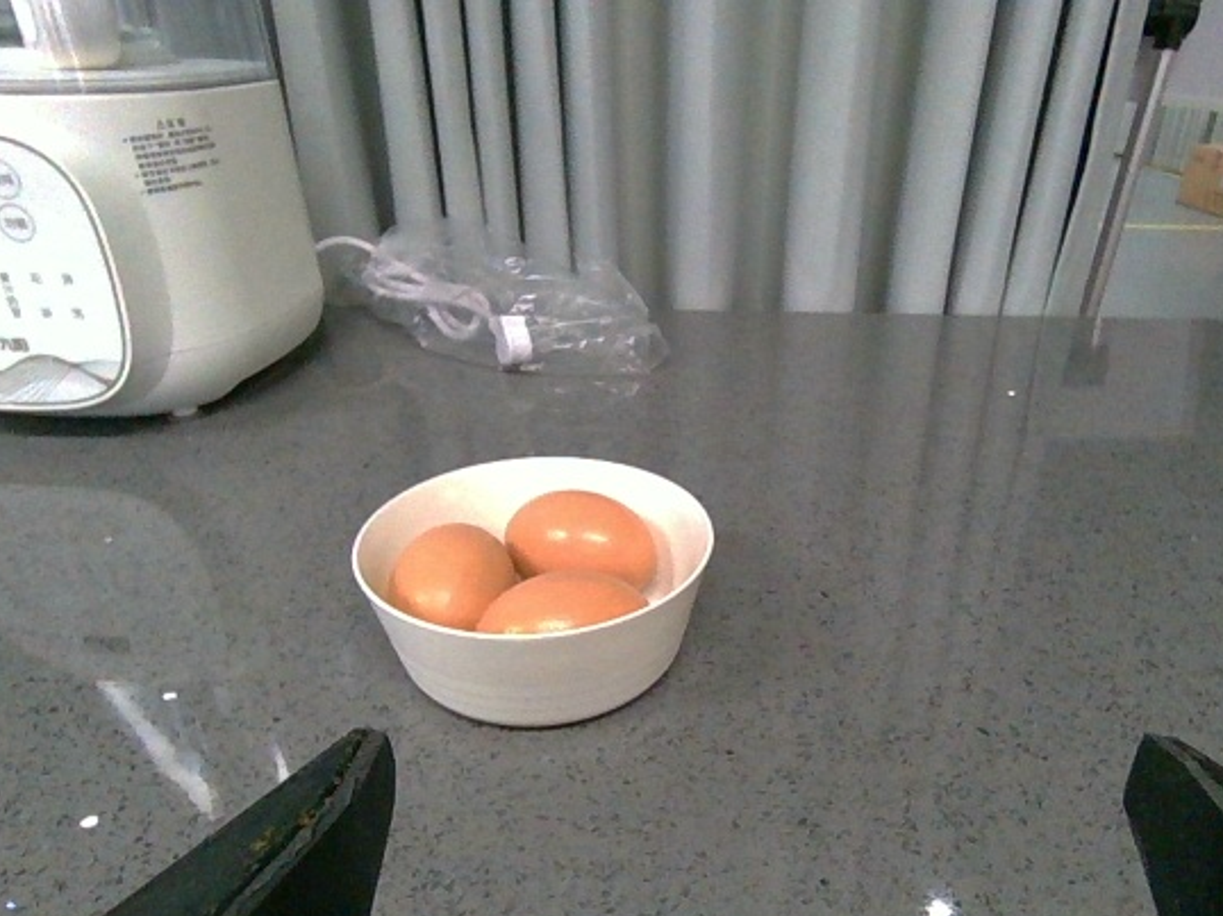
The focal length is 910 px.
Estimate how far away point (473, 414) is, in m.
0.523
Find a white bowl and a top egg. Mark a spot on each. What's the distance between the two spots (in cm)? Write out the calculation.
White bowl: at (571, 676), depth ≈ 27.1 cm
Top egg: at (571, 528), depth ≈ 32.8 cm
Offset across the image ≈ 4.6 cm
Depth offset = 32.8 − 27.1 = 5.7 cm
Distance = √(offset across the image² + depth offset²) = √(4.6² + 5.7²) = 7.3 cm
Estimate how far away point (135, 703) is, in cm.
30.2
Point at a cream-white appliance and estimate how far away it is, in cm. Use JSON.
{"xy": [132, 260], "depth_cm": 43.8}
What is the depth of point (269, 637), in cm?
33.3
